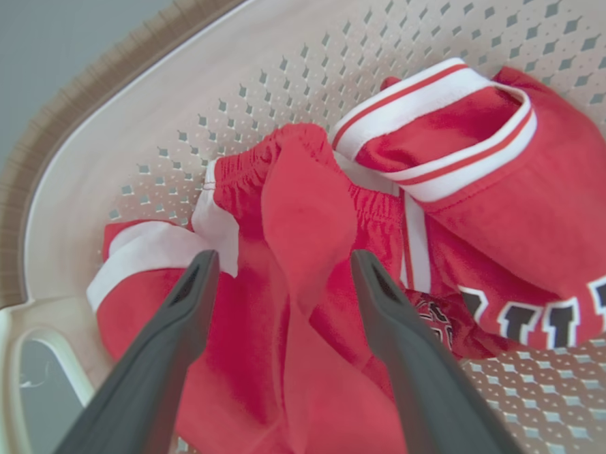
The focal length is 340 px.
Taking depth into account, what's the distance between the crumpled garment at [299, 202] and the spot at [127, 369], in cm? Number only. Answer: 7.2
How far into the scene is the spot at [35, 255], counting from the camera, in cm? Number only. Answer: 12.2
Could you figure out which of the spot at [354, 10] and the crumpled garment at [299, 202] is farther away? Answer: spot at [354, 10]
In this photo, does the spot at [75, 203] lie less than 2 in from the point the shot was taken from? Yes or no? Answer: No
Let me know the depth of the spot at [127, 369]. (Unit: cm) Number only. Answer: 6.4
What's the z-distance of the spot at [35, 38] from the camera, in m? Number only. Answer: 0.302
